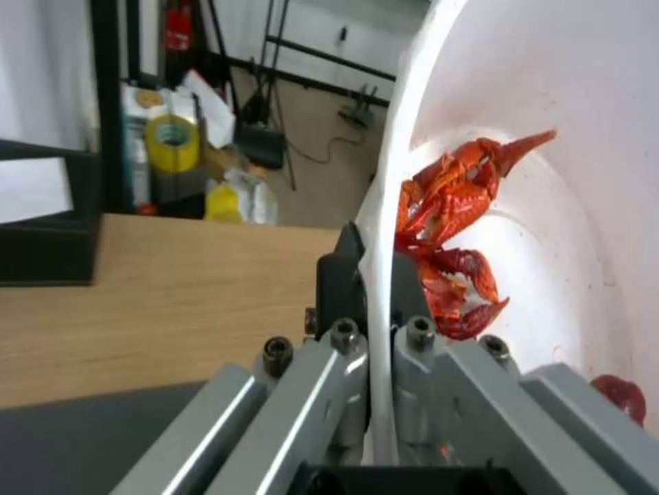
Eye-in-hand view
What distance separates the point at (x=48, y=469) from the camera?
36.3 centimeters

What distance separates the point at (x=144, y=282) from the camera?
52.5 centimeters

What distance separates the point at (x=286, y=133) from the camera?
240.0 centimeters

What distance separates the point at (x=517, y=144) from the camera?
21.3 centimeters

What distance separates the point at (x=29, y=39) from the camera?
50.4 centimeters

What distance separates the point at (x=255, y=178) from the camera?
172.8 centimeters

